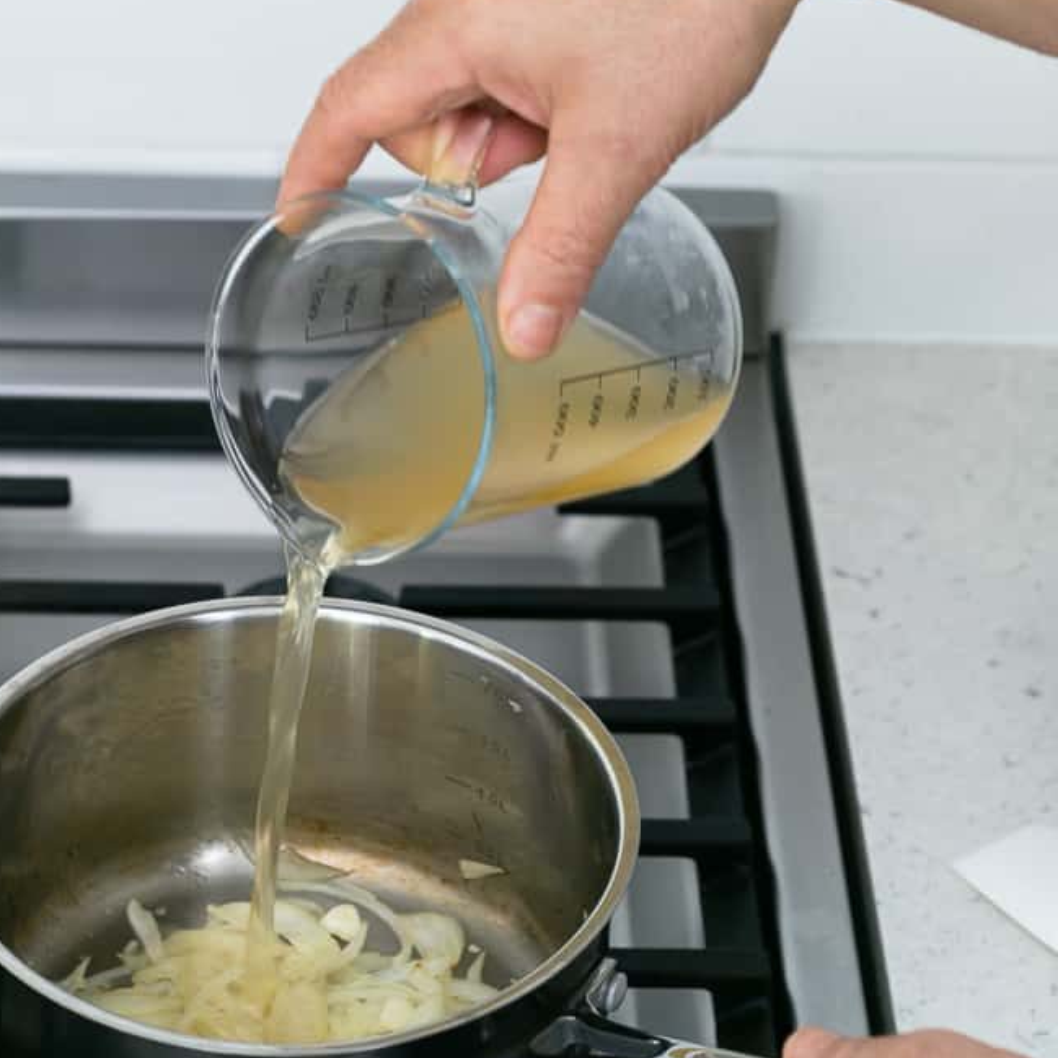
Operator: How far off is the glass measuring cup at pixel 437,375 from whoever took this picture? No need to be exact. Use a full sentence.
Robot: The distance from the camera to the glass measuring cup at pixel 437,375 is 0.87 metres.
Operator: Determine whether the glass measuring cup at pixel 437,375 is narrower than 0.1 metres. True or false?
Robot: true
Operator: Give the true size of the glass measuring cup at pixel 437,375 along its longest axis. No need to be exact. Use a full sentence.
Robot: A ruler laid along the glass measuring cup at pixel 437,375 would read about 0.13 metres.
